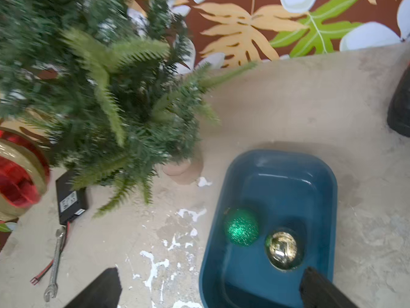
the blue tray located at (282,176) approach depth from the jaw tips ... 266mm
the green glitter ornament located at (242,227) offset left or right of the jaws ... 50mm to the right
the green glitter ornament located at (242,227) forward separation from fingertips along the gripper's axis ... 178mm
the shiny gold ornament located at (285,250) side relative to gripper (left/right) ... right
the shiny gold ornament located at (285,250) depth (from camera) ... 287mm
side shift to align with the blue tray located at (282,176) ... 133mm to the right
